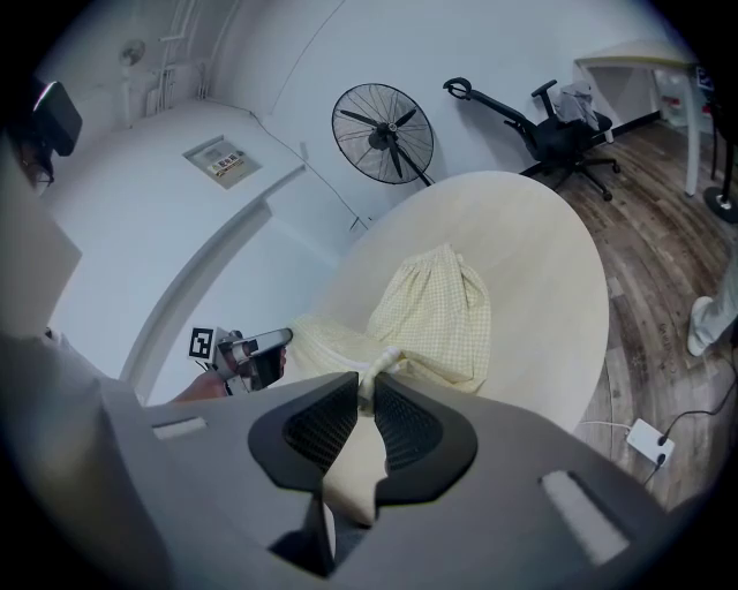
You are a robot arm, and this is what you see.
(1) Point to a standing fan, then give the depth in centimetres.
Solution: (383, 133), 94.9 cm
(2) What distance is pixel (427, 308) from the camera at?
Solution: 28.1 cm
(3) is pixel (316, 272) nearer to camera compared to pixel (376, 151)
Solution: nope
